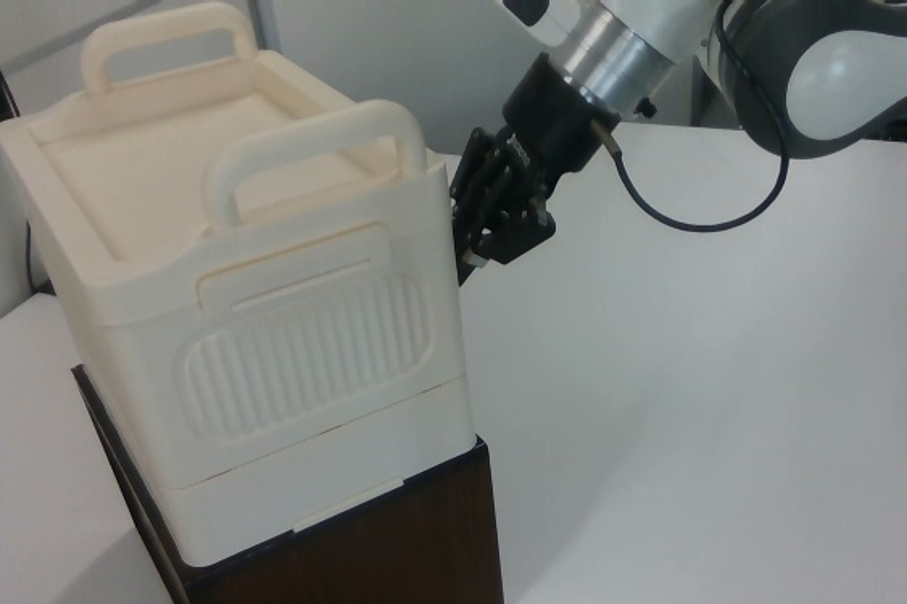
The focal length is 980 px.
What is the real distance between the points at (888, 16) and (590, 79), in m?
0.19
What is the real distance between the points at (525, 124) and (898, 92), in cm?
24.5
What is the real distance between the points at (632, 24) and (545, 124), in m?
0.09
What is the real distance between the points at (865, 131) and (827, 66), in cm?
6.4
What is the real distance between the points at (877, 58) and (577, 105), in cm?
19.5
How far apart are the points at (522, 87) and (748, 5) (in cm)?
16.2
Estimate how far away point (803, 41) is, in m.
0.59
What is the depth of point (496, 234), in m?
0.72
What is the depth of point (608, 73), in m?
0.66
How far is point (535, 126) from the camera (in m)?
0.69
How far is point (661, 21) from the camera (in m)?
0.65
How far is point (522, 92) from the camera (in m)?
0.70
